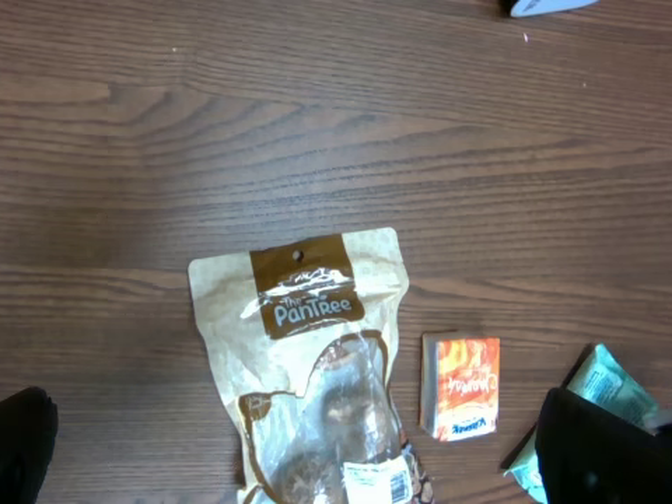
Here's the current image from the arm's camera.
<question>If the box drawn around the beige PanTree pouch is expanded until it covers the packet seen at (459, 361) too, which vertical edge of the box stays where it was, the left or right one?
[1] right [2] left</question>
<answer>[2]</answer>
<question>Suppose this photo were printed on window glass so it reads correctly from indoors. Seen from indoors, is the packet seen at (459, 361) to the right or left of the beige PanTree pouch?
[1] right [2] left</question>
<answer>[1]</answer>
